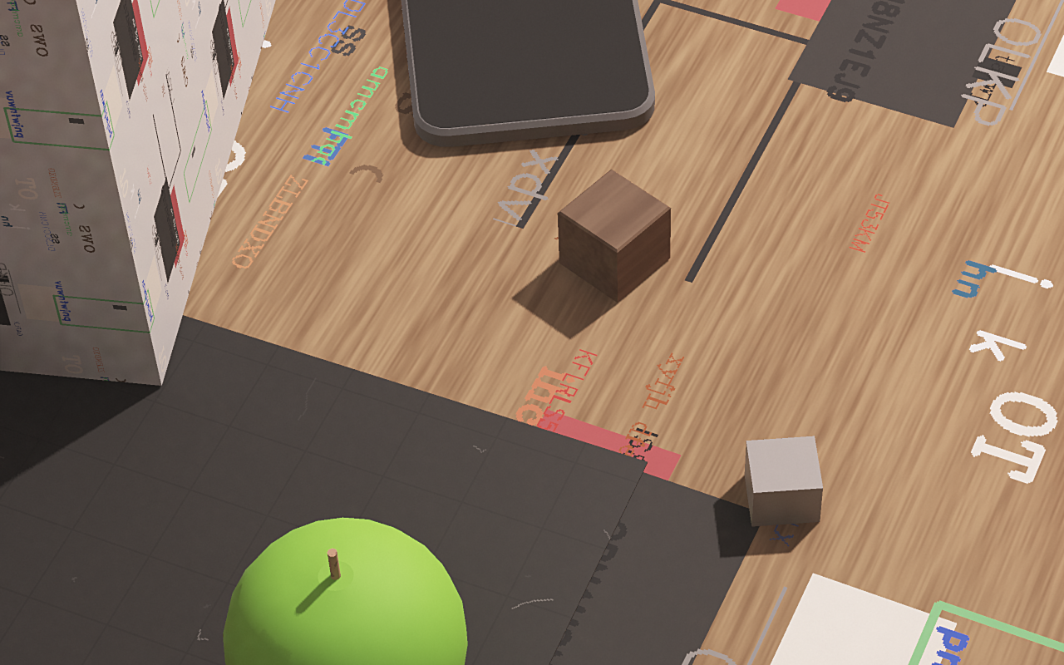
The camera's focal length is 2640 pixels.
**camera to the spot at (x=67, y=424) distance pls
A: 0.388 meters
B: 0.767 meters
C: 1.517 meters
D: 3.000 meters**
B

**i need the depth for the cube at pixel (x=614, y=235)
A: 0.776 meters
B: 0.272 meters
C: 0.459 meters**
A

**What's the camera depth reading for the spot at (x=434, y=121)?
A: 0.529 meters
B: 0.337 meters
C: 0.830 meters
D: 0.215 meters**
C

